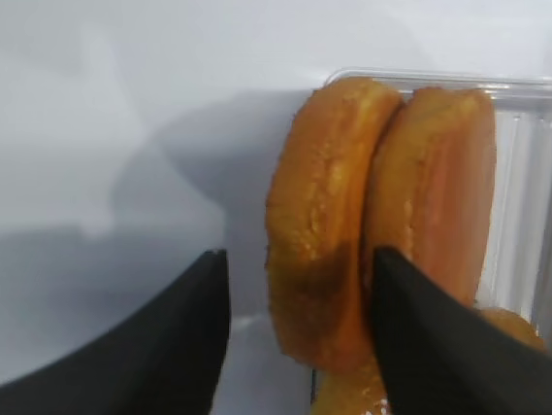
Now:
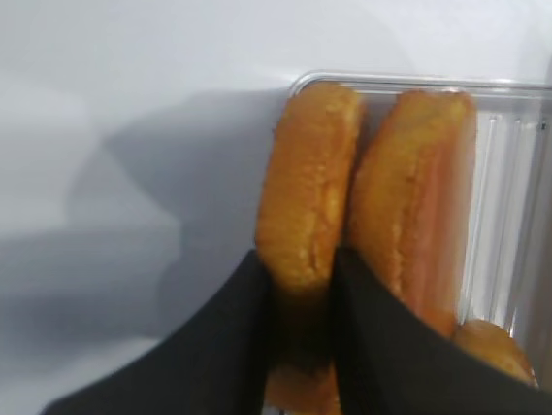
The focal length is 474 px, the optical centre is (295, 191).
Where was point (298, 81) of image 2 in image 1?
[329, 79]
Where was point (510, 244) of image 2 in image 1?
[536, 239]
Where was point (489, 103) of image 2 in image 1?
[512, 102]
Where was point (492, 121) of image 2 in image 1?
[516, 120]
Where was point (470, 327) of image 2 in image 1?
[492, 311]
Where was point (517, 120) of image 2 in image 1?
[540, 119]
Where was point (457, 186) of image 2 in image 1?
[474, 172]
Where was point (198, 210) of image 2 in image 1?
[238, 200]
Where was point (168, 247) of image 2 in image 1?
[211, 233]
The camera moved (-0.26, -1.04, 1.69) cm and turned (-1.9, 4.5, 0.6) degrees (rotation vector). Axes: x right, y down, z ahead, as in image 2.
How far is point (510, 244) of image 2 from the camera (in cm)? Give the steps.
Match in image 1: (536, 239)
Lens distortion: small
With the camera's turn undone = (536, 239) rotated by (1.9, -4.5, -0.6) degrees = (491, 220)
Disparity in y = 220 − 244 = -24 px
Pixels from centre = 220 − 191 = 29 px
Depth = (focal length × move down − pixels from centre × move ahead) / disparity = (474 × (-1.04) − 29 × 1.69) / (-24) = (-492.96 − 49.01) / (-24) = -541.97 / (-24) = 22.6 cm
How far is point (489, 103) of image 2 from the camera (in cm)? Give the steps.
Match in image 1: (512, 102)
Lens distortion: small
With the camera's turn undone = (512, 102) rotated by (1.9, -4.5, -0.6) degrees = (469, 87)
Disparity in x = 469 − 489 = -20 px
Pixels from centre = 469 − 295 = 174 px
Depth = (focal length × move right − pixels from centre × move ahead) / disparity = (474 × (-0.26) − 174 × 1.69) / (-20) = (-123.24 − 294.06) / (-20) = -417.3 / (-20) = 20.9 cm
